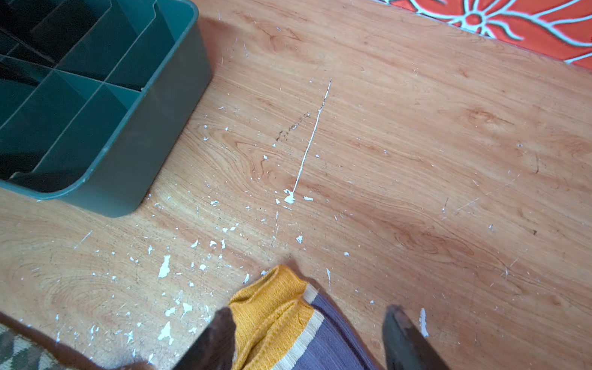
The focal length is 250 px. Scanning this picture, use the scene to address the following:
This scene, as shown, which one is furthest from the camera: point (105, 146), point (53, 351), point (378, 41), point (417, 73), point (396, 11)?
point (396, 11)

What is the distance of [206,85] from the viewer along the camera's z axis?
0.339 m

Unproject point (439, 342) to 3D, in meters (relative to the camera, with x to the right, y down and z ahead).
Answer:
(0.132, 0.134, 0.229)

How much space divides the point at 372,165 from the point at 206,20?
0.341 meters

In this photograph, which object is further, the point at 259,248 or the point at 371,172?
the point at 371,172

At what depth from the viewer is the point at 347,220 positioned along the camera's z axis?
275mm

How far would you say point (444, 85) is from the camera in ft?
1.124

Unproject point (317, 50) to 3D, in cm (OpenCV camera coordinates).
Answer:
(3.3, -19.2, 37.5)

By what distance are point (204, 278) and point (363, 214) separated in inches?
6.84

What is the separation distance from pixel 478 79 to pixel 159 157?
0.436 metres

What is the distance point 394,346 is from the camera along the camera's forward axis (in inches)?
3.31

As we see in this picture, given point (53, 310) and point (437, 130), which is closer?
point (53, 310)

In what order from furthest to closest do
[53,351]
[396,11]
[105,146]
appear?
1. [396,11]
2. [53,351]
3. [105,146]

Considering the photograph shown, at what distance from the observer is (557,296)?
0.782 feet

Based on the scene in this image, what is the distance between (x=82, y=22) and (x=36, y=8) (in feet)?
0.164

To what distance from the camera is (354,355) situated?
0.717 feet

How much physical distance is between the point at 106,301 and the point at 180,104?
0.199 m

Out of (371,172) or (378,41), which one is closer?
(371,172)

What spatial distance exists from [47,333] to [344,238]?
0.285 metres

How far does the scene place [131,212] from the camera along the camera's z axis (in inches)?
11.29

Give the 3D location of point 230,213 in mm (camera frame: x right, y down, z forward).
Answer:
(-70, 29, 282)

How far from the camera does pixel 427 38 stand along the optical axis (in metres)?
0.378

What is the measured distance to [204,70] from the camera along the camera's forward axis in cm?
32.3
